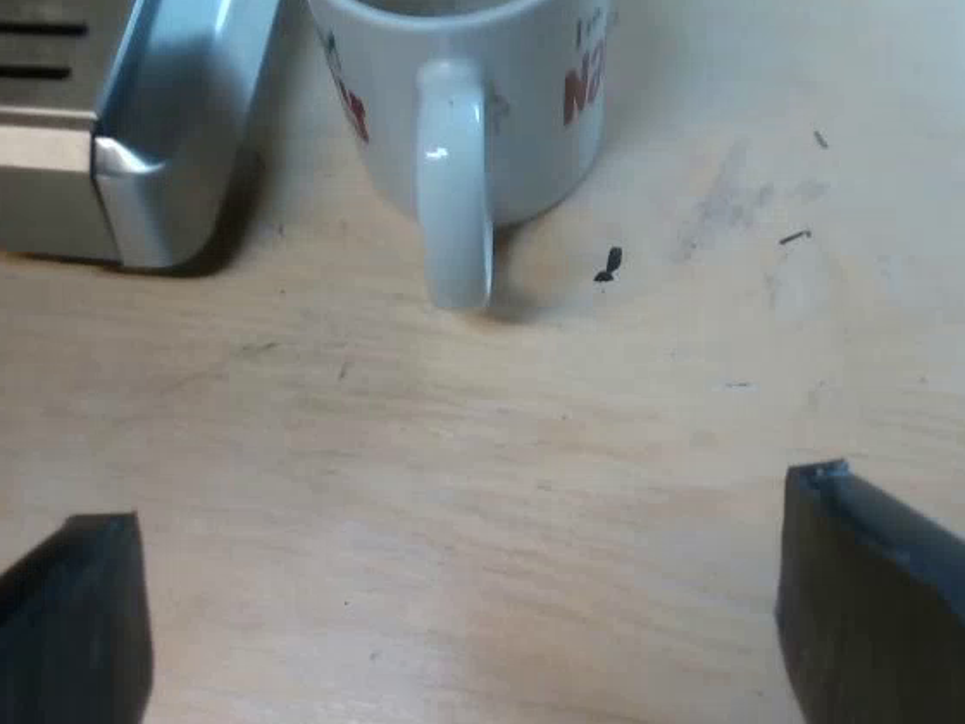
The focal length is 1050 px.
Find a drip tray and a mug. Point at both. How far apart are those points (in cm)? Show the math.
Drip tray: at (135, 85), depth ≈ 29.8 cm
Mug: at (464, 62), depth ≈ 25.5 cm
Gap across the image ≈ 9.2 cm
Depth gap = 29.8 - 25.5 = 4.3 cm
Straight-line distance = √(gap across the image² + depth gap²) = √(9.2² + 4.3²) = 10.2 cm
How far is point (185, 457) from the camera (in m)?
0.305
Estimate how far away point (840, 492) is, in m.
0.103
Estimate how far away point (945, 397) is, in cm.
29.1
